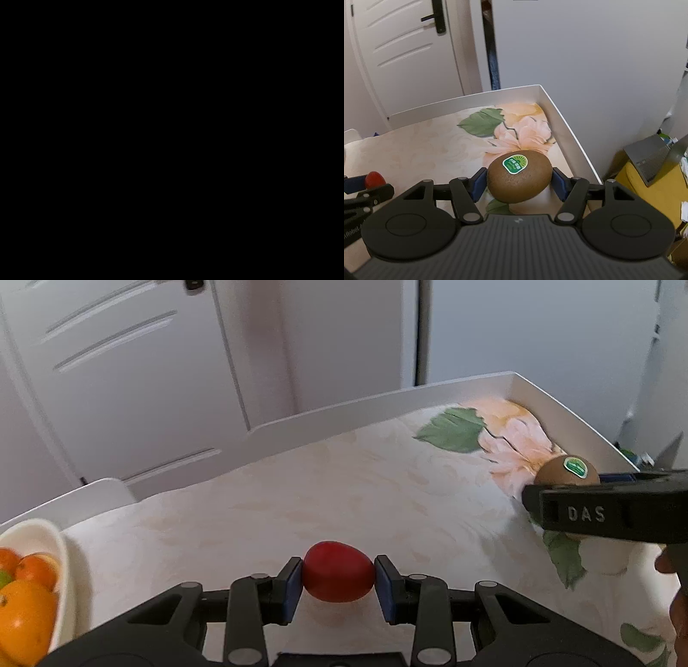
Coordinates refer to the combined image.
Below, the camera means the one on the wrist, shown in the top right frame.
<question>how wide would u say the brown kiwi near <519, 176> is
Reply in plain English.</question>
<answer>A grasp on the brown kiwi near <519, 176> requires a jaw opening of about 54mm.</answer>
<question>What is the depth value of the laptop near <654, 159>? Reply in plain English.</question>
<answer>The laptop near <654, 159> sits 503mm from the camera.</answer>
<question>What's the distance between the laptop near <654, 159> and the brown kiwi near <519, 176>? Reply in plain English.</question>
<answer>Straight-line distance, the laptop near <654, 159> to the brown kiwi near <519, 176>: 714mm.</answer>
